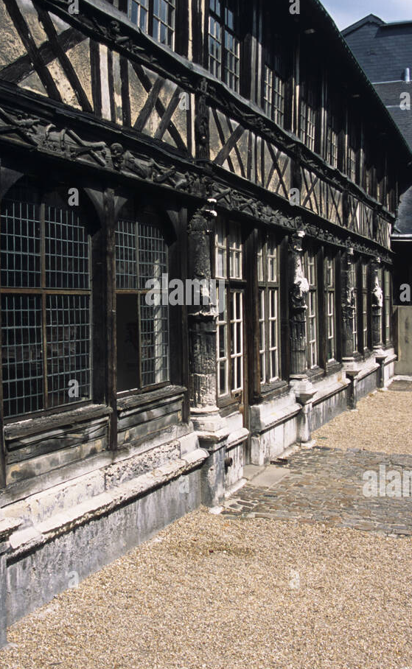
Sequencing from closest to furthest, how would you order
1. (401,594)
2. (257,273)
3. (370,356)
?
(401,594)
(257,273)
(370,356)

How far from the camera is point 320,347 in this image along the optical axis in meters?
12.9

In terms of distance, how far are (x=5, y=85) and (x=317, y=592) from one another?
4.06 metres

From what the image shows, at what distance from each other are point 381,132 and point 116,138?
1416 centimetres

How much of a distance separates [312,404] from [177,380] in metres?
4.92

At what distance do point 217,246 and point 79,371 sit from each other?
323cm

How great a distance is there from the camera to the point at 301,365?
10978 millimetres

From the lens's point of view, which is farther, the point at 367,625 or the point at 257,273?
the point at 257,273

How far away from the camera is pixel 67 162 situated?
487 centimetres

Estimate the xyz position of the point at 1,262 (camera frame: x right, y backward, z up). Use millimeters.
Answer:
(-1353, -4538, 476)

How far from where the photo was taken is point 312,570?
5.47 meters

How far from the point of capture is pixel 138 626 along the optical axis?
4.42 metres

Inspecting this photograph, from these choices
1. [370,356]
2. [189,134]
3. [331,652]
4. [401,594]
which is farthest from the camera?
[370,356]

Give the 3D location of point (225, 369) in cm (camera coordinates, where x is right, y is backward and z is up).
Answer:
(24, -838, -42)

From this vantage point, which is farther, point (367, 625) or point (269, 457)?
point (269, 457)

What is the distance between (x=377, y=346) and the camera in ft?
60.5

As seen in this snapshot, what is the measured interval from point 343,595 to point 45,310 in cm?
296

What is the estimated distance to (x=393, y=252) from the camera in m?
21.7

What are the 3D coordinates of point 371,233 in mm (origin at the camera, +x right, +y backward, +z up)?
(4302, -18084, 2634)

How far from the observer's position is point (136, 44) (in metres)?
5.99

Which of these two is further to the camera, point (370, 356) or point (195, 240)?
point (370, 356)

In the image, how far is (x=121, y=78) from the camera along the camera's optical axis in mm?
5738

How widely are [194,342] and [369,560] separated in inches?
108
